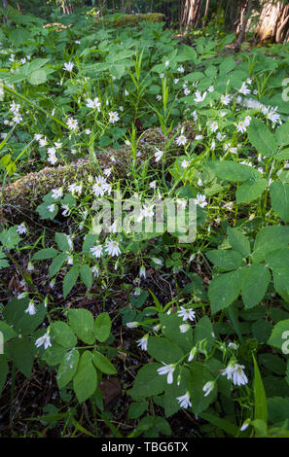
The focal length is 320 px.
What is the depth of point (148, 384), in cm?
56.5
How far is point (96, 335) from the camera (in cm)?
59.3
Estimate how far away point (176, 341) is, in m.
0.598
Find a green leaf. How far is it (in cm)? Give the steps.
Location: (259, 396)
Edges: (253, 356), (266, 423)
Span in pixels = √((266 − 253)² + (423 − 356)²) = 68 px
True span ≈ 10.1 cm
Distance = focal length × true span / span in pixels = 320 × 10.1 / 68 = 47.5 cm
